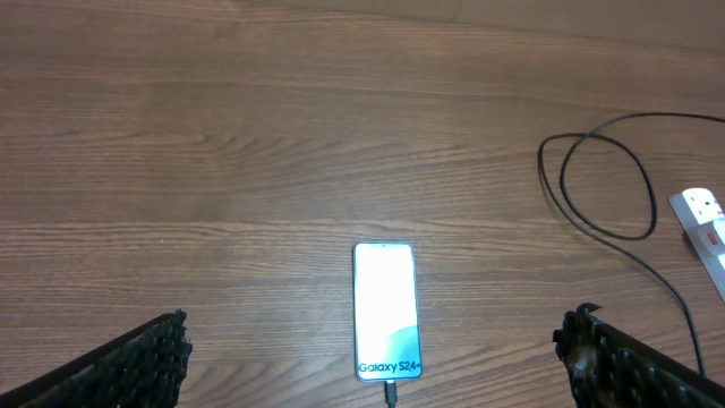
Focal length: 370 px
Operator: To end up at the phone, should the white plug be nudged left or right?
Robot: left
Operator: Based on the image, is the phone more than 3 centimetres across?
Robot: Yes.
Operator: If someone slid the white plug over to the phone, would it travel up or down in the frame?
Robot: down
